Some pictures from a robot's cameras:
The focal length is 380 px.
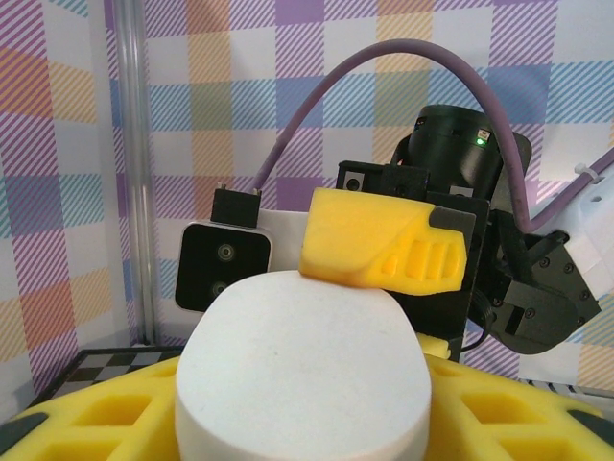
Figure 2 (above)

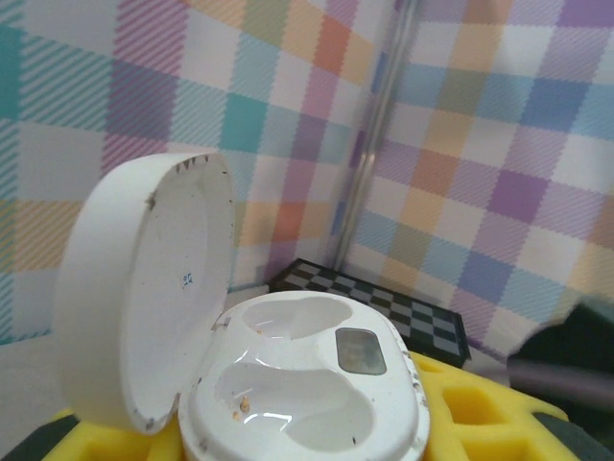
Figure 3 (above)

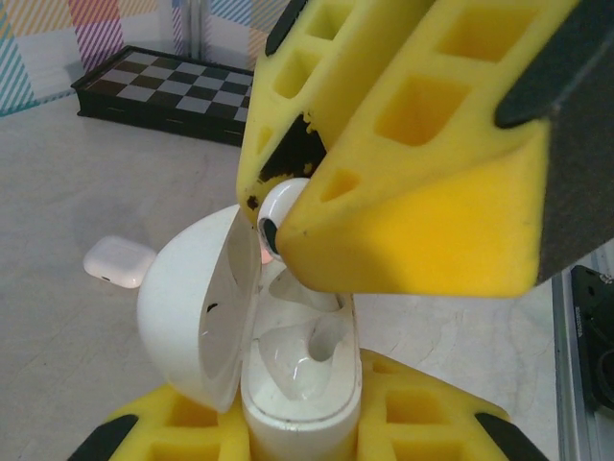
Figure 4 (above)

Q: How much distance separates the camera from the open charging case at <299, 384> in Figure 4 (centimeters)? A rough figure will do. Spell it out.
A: Six centimetres.
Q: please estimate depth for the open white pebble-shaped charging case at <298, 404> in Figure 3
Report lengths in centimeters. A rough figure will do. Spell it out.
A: Six centimetres.
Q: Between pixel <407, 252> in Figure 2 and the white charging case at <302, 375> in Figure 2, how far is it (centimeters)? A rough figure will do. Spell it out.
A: Five centimetres.
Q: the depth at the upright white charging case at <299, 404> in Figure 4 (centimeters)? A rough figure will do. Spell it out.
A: Six centimetres.
